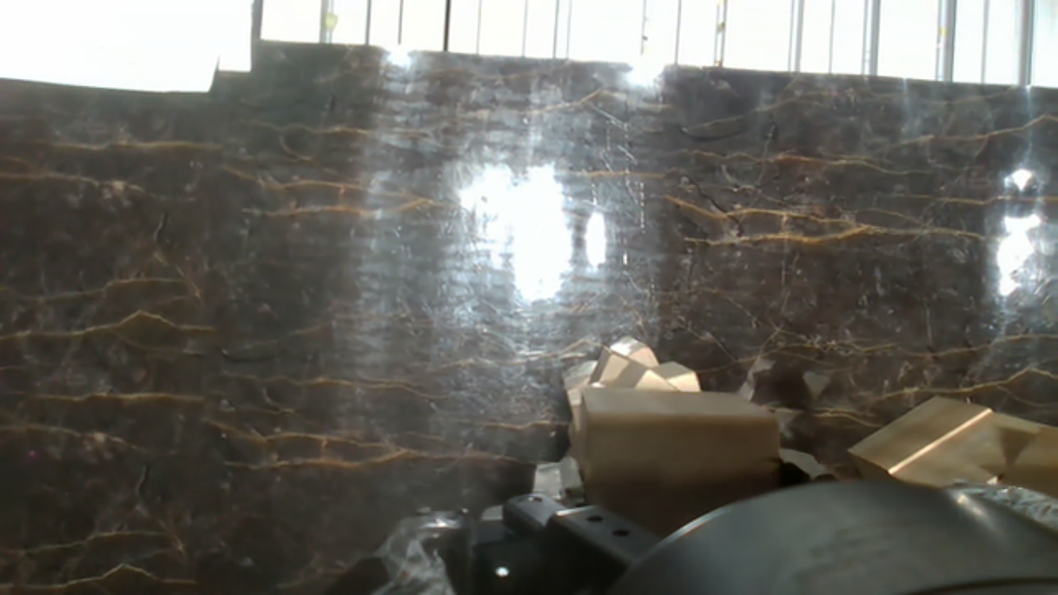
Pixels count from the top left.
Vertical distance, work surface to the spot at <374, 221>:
0.0 centimetres
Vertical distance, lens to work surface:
43.6 centimetres
